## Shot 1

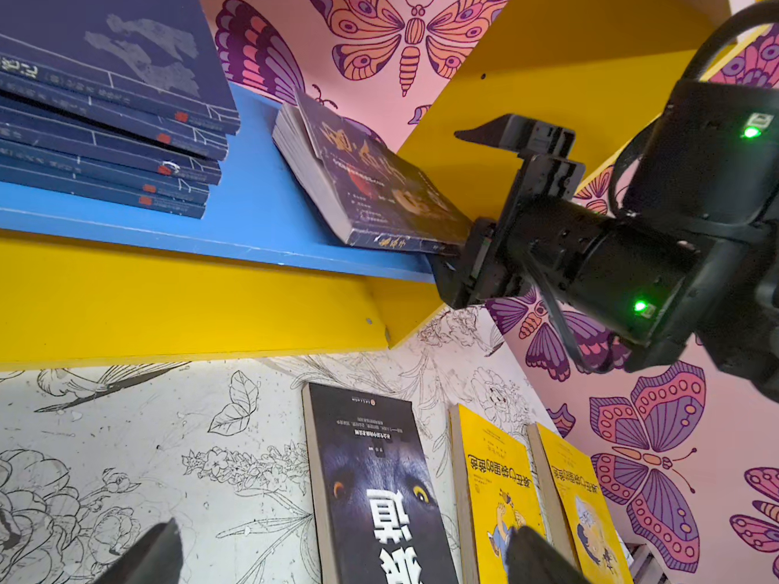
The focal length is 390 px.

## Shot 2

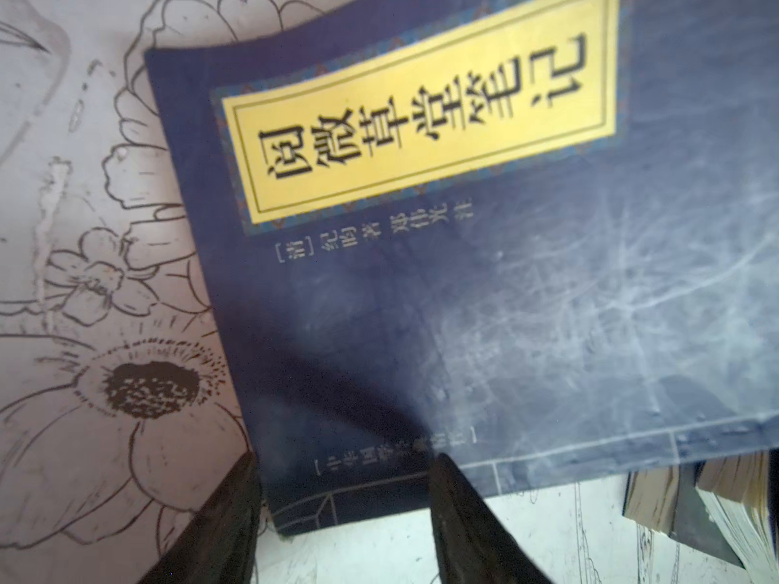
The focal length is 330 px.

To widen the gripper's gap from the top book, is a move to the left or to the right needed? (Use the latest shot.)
left
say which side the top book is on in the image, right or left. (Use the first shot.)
left
